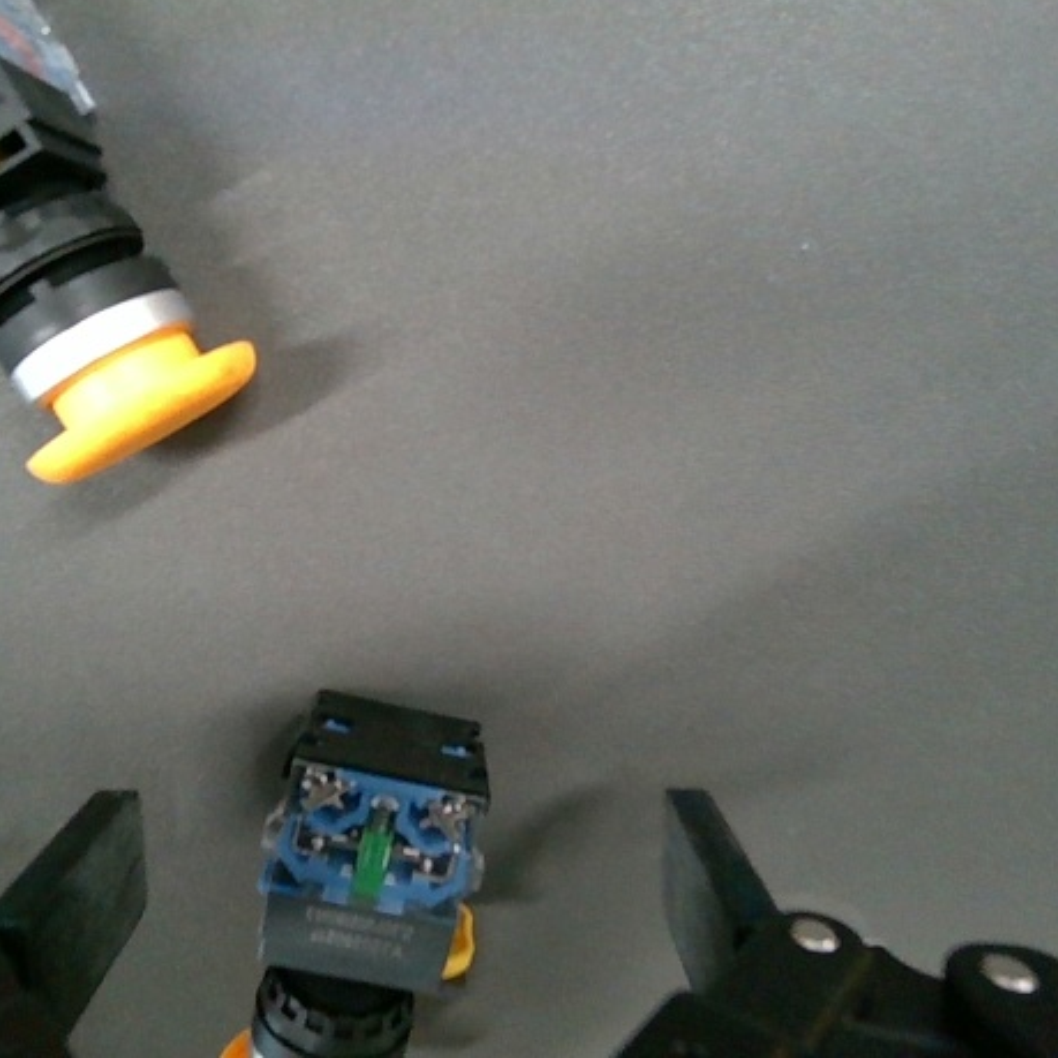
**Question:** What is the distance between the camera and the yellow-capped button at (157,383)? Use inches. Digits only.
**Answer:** 5.1

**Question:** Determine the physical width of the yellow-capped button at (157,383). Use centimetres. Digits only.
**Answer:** 1.4

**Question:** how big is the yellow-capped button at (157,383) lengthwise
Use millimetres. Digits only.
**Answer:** 32

